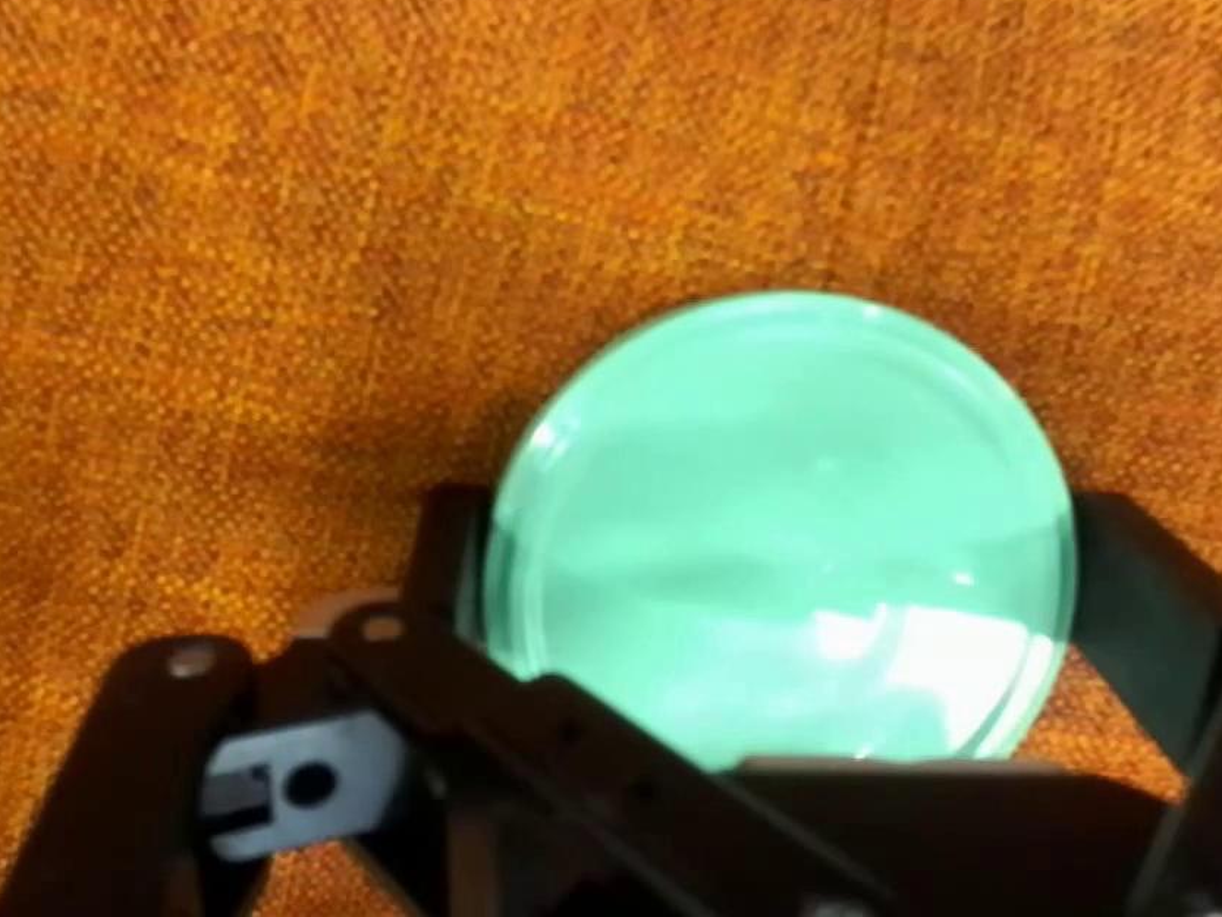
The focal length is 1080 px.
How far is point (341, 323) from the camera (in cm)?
15.4
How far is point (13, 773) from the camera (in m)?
0.163
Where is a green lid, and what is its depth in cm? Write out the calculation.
Location: (779, 567)
Edges: (492, 541), (1071, 516)
Size in pixels = sqrt((1071 - 492)^2 + (541 - 516)^2) = 580 px
True size ≈ 8.1 cm
Depth = focal length * true size / size in pixels = 1080 * 8.1 / 580 = 15.1 cm
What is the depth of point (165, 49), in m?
0.146
